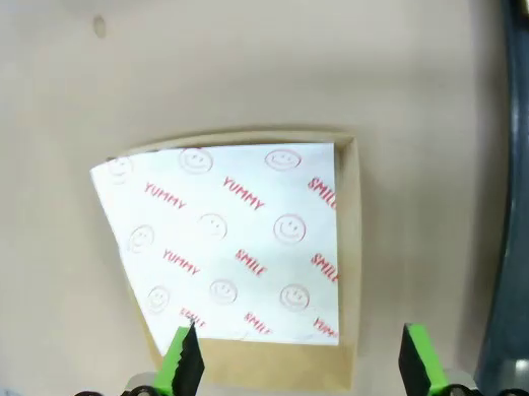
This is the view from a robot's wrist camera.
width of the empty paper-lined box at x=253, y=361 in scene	13.5 centimeters
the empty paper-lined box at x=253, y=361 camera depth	23.0 centimeters
